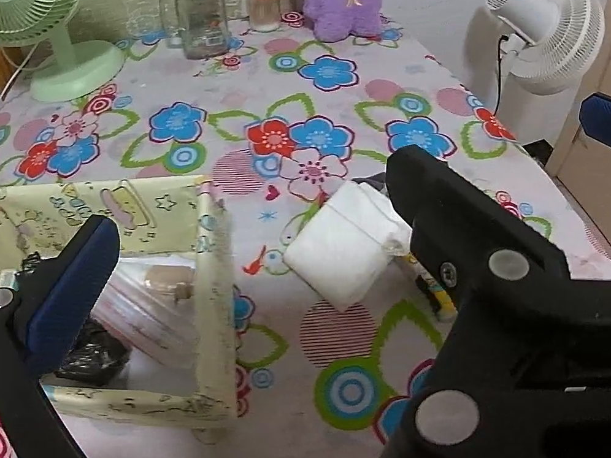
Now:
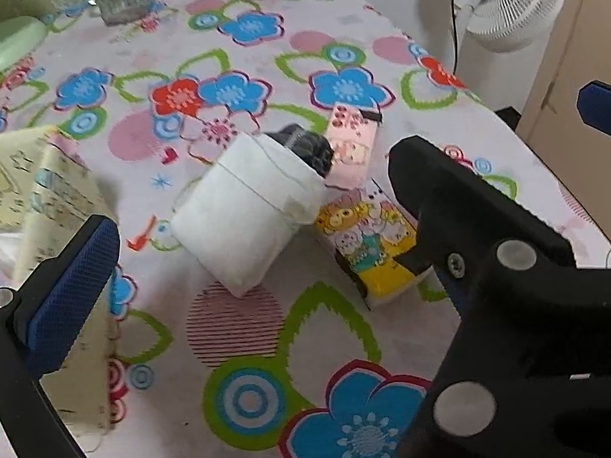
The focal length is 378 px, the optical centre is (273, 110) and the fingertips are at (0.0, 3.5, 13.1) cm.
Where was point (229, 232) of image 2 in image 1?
[338, 261]
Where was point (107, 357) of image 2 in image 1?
[233, 363]
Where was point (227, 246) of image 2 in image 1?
[336, 273]
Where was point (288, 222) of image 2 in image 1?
[385, 254]
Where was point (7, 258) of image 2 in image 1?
[136, 282]
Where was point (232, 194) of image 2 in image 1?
[341, 231]
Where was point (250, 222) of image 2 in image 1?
[356, 253]
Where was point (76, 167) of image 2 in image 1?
[219, 209]
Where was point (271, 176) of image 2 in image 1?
[374, 217]
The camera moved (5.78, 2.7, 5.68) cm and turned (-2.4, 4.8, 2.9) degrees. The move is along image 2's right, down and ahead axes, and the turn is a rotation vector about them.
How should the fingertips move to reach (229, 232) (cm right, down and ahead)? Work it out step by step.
Match in image 1: (338, 261)
Lens distortion: too large to triangulate
Depth by eye ≈ 21.2 cm
Right of the camera ≈ -2.6 cm
Down from the camera ≈ 7.1 cm
Offset = (right, down, depth) - fingertips = (-2.6, 7.1, 21.2) - (0.0, 3.5, 13.1) = (-2.6, 3.6, 8.1) cm
Would the fingertips close on that exact spot? no
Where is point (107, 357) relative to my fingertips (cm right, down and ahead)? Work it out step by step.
Match in image 1: (233, 363)
Lens distortion: too large to triangulate
Depth by eye ≈ 16.7 cm
Right of the camera ≈ -9.5 cm
Down from the camera ≈ 14.2 cm
Offset = (right, down, depth) - fingertips = (-9.5, 14.2, 16.7) - (0.0, 3.5, 13.1) = (-9.5, 10.7, 3.6) cm
Would the fingertips close on that exact spot? no
